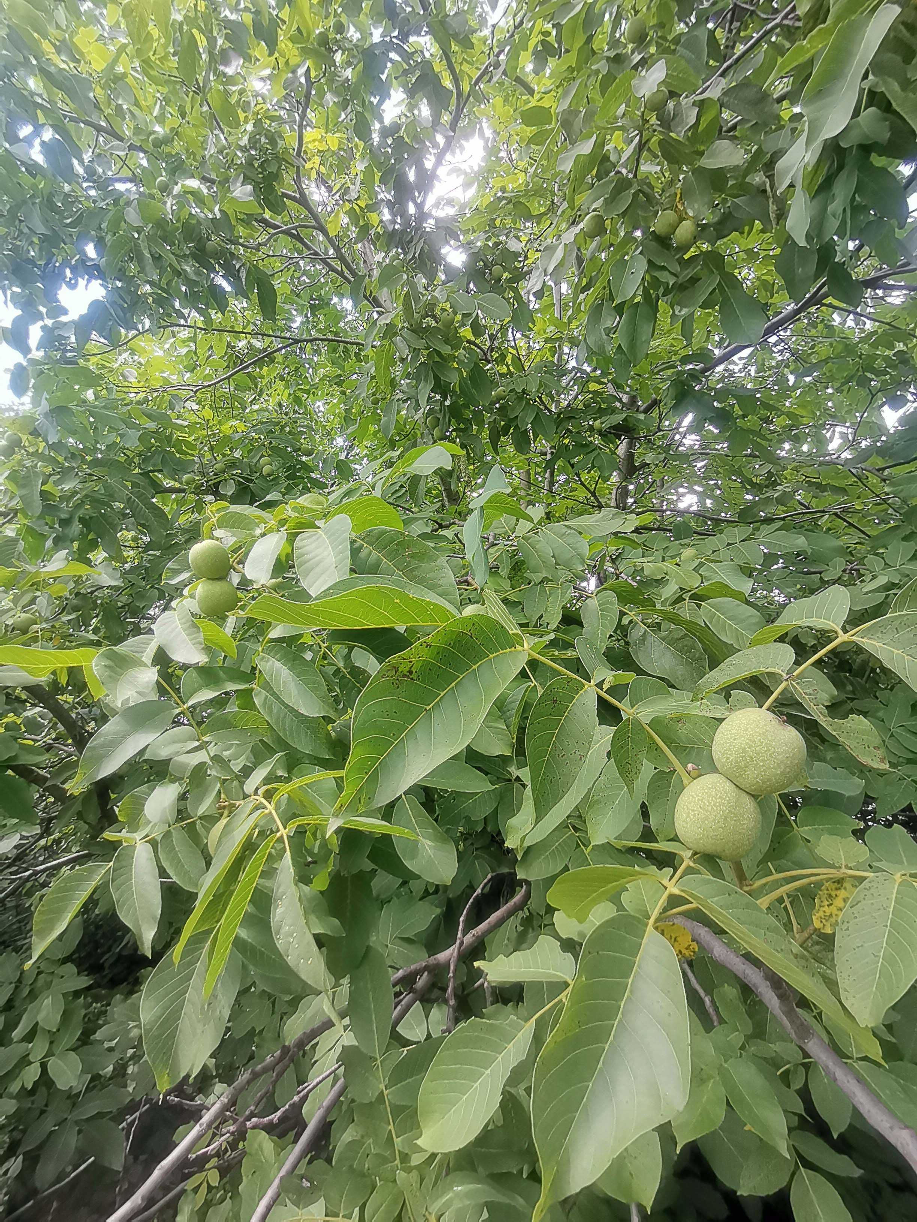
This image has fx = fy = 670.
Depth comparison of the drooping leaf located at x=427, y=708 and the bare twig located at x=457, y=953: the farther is the bare twig.
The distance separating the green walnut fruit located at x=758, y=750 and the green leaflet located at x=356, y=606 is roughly 21.7 cm.
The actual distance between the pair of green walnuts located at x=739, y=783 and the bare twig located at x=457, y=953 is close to 31.0 cm.
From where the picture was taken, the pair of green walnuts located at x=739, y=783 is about 35.4 cm away.
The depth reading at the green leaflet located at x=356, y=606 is 30.8 cm.
